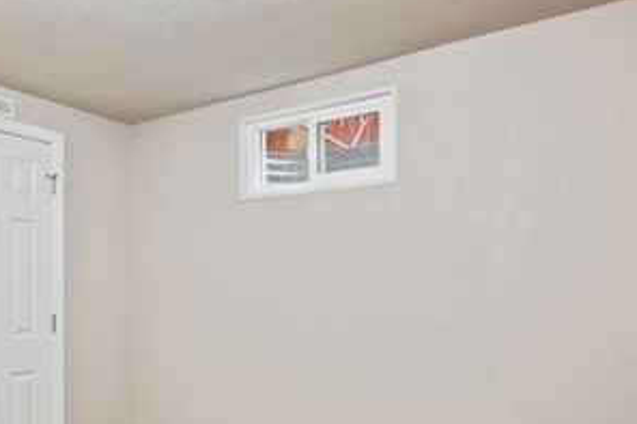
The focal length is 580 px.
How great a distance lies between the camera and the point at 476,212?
287 cm

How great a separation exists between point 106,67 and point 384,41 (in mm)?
1357

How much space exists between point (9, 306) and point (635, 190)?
117 inches

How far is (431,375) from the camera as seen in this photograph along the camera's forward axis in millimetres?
2868

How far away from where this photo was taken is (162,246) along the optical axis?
373 centimetres

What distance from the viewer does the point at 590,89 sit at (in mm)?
2721

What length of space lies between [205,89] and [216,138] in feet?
1.15

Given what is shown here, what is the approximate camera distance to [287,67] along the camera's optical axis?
10.3 ft

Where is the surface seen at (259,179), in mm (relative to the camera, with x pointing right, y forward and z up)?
(-378, 3493, 184)

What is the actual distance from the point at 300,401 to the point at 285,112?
1609 mm

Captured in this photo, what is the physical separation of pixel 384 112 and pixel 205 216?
1.22m

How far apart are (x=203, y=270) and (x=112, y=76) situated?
4.14 feet

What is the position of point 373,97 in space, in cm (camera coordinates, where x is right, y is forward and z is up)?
(24, 319, 57)

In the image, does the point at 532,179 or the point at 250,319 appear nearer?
the point at 532,179

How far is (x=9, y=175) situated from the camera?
301 centimetres

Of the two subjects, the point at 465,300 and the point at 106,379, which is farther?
the point at 106,379

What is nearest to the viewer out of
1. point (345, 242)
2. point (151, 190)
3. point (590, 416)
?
point (590, 416)

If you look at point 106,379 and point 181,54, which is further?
point 106,379

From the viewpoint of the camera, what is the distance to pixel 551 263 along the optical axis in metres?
2.71

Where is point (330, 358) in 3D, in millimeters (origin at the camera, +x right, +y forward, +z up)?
(39, 3116, -782)

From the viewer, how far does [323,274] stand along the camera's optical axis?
3.19 metres

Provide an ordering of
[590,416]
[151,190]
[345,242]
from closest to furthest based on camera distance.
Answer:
[590,416]
[345,242]
[151,190]

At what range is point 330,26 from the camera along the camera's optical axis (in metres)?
2.71
